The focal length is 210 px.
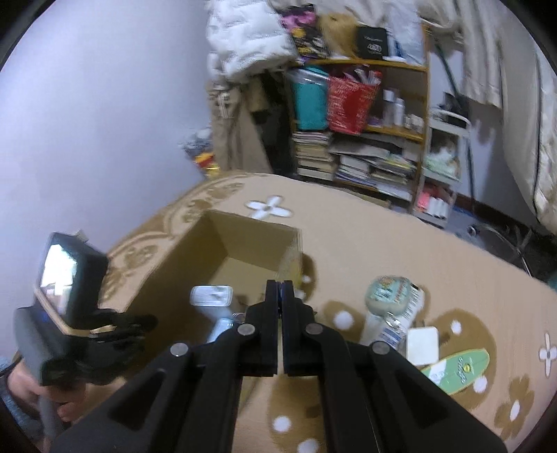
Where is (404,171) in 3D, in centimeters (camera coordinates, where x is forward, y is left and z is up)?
(87.7, -61.3, 28.6)

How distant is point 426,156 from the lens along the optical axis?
0.74 meters

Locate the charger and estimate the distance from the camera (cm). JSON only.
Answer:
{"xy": [211, 296], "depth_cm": 24.7}

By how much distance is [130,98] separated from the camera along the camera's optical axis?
2.642 feet

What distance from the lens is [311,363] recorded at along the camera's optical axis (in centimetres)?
6.6

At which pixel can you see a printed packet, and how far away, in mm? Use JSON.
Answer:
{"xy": [400, 324], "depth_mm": 213}

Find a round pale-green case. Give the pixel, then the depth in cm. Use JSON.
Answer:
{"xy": [386, 296], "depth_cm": 22.8}

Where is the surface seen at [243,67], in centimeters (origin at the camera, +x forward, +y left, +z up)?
(62.2, 12.6, 61.2)

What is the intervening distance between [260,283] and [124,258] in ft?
1.19

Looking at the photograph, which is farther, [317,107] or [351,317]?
[317,107]

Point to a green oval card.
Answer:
(460, 369)

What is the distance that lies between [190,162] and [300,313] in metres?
1.38

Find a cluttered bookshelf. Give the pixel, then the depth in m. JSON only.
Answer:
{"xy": [366, 157], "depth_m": 0.963}

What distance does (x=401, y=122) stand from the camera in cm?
81.1

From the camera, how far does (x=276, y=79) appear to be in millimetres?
998

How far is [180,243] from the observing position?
10.19 inches

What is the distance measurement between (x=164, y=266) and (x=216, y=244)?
10.3cm

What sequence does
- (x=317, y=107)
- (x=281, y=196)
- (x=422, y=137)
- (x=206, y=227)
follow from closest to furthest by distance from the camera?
(x=206, y=227), (x=281, y=196), (x=422, y=137), (x=317, y=107)

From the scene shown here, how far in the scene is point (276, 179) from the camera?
567 mm

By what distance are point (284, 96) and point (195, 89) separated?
569mm

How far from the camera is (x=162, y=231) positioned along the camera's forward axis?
47.7 cm

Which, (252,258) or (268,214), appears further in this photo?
(268,214)

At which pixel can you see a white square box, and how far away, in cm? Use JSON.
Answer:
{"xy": [422, 345], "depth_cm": 19.1}
